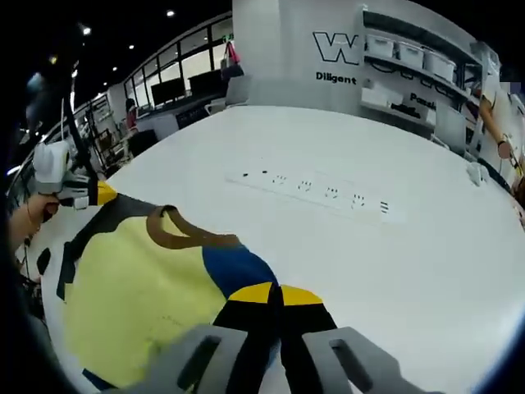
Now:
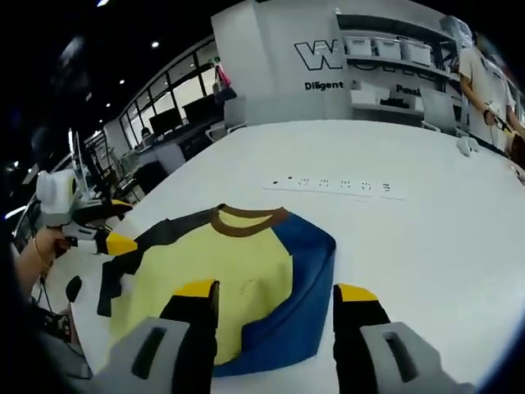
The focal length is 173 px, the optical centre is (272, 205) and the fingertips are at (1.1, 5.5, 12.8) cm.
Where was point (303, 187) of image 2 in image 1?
[276, 187]
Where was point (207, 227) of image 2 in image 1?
[141, 225]
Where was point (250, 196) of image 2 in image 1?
[213, 188]
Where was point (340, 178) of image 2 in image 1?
[328, 184]
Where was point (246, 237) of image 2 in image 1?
[171, 249]
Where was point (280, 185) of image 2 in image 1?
[249, 180]
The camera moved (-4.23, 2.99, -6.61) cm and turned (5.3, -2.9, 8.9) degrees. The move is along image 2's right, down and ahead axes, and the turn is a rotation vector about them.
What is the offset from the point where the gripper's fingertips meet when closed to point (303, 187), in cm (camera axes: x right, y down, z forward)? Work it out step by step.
In image 1: (276, 187)
Lens distortion: small
With the camera's turn undone = (276, 187) rotated by (-5.3, 2.9, -8.9) degrees = (283, 202)
Disparity in x = 283 - 303 = -20 px
Pixels from centre = 283 - 272 = 11 px
Depth = (focal length · move right - pixels from centre · move ahead) / disparity = (173 · (-4.23) - 11 · (-6.61)) / (-20) = (-731.79 - (-72.71)) / (-20) = -659.08 / (-20) = 33.0 cm
Right of the camera = (x - centre x) · depth / focal length = (303 - 272) · 33.0 / 173 = 5.9 cm
Down from the camera = (y - centre y) · depth / focal length = (187 - 205) · 33.0 / 173 = -3.4 cm
Offset = (right, down, depth) - fingertips = (5.9, -3.4, 33.0) - (1.1, 5.5, 12.8) = (4.8, -8.9, 20.2) cm
Is that point where the fingertips would close? no
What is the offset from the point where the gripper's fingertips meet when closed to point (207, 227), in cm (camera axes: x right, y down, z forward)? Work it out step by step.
In image 1: (141, 225)
Lens distortion: too large to triangulate
Estimated depth ≈ 28.8 cm
Right of the camera ≈ -11.5 cm
Down from the camera ≈ 3.9 cm
Offset = (right, down, depth) - fingertips = (-11.5, 3.9, 28.8) - (1.1, 5.5, 12.8) = (-12.6, -1.6, 16.0) cm
Is that point where the fingertips would close? no
